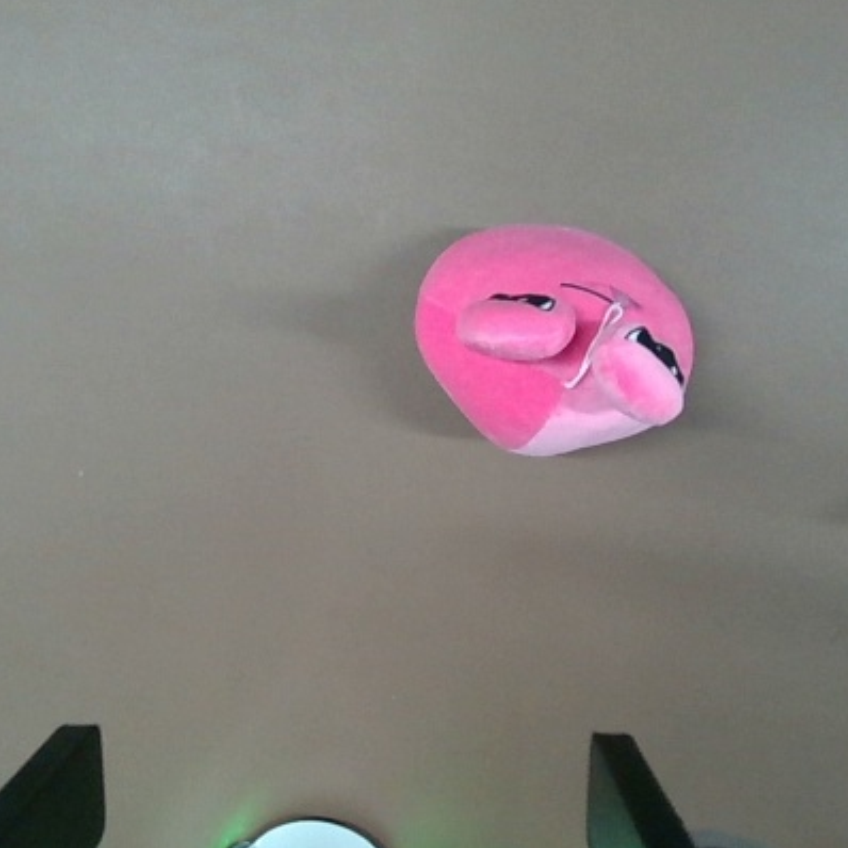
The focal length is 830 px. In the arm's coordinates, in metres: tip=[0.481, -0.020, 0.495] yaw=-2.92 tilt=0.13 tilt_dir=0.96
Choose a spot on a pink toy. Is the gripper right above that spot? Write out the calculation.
Pink toy: at (550, 333)
Going straight down, the gripper lands at: (447, 438)
Error right in the image ≈ 0.063 m
Error up in the image ≈ 0.083 m
Image right, in the arm's axes = (cos(yaw), sin(yaw)) = (cos(-2.92), sin(-2.92)) = (-0.976, -0.220)
Image up, in the arm's axes = (-sin(yaw), cos(yaw)) = (0.220, -0.976)
Move = error right * image right + error up * image up = 0.063 * (-0.976, -0.220) + 0.083 * (0.220, -0.976) = (-0.043, -0.095) m
Goal = tip + move = (0.481, -0.020) + (-0.043, -0.095) = (0.438, -0.115) m
Distance to move = sqrt((-0.043)^2 + (-0.095)^2) = 0.104 m
Lined up (within 0.02 m)? 0.104 >= 0.02, so no
